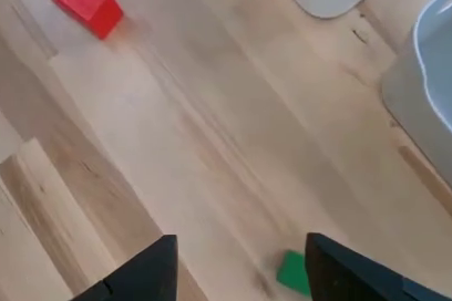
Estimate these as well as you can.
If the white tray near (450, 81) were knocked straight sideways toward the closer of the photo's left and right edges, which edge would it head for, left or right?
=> right
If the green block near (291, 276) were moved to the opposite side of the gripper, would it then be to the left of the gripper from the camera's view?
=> yes
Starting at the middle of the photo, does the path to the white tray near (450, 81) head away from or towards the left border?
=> away from
